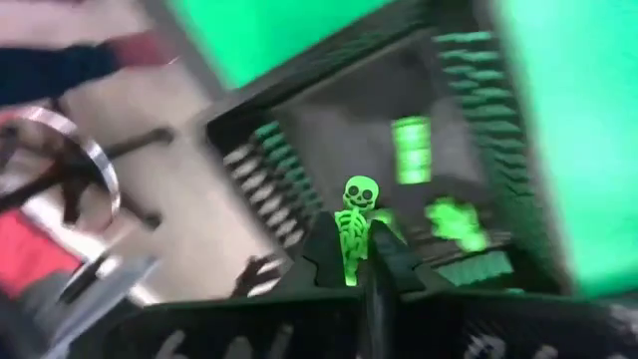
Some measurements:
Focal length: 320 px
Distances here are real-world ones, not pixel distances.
Pixel 391,66 and pixel 620,47 sit about 0.10 meters from each other.
Pixel 556,256 and pixel 524,192 sit about 0.03 meters from each other.
Pixel 35,185 and pixel 11,137 sit about 0.20 meters from each other.
In this photo, of pixel 391,66 and pixel 35,185, the more distant one is pixel 35,185.
Seen from the camera, pixel 11,137 lies at a depth of 0.97 meters.
Pixel 620,47 appears at a camera distance of 0.14 meters.
The depth of pixel 524,192 is 0.14 meters.
The distance from the camera to pixel 556,256 is 0.14 meters.
